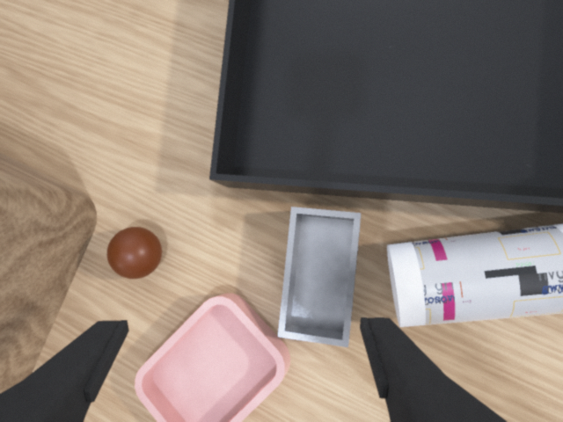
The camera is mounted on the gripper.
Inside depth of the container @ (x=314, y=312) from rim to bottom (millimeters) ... 25
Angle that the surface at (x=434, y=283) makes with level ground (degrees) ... 3
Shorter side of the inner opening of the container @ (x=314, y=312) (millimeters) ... 39
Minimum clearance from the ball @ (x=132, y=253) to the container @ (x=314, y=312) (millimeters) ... 98
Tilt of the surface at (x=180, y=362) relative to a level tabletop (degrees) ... 0
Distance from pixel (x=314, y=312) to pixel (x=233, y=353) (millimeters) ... 69
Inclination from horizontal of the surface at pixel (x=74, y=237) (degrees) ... 90
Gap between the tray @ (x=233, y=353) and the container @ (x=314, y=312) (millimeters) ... 8
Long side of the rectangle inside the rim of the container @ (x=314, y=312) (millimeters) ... 81
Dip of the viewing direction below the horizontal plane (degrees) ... 78
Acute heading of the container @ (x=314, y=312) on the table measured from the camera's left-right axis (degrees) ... 84
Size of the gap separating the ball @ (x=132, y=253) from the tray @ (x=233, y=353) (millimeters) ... 46
